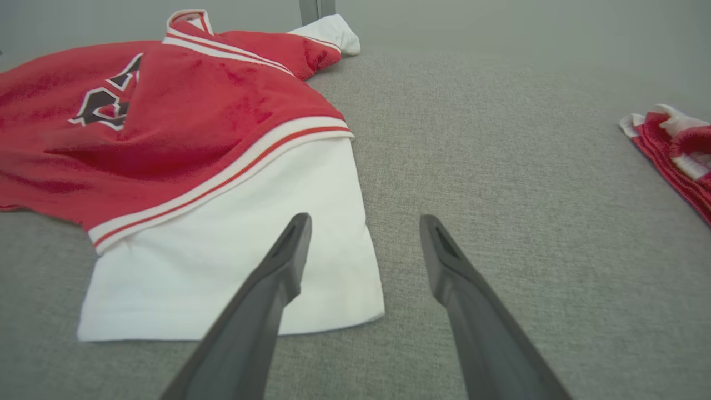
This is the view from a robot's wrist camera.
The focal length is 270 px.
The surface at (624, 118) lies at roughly 21.6 cm from the camera.
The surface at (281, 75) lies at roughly 20.2 cm from the camera.
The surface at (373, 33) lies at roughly 60.9 cm from the camera.
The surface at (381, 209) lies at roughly 15.9 cm from the camera.
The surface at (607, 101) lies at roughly 24.9 cm from the camera.
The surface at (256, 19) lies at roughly 62.2 cm from the camera.
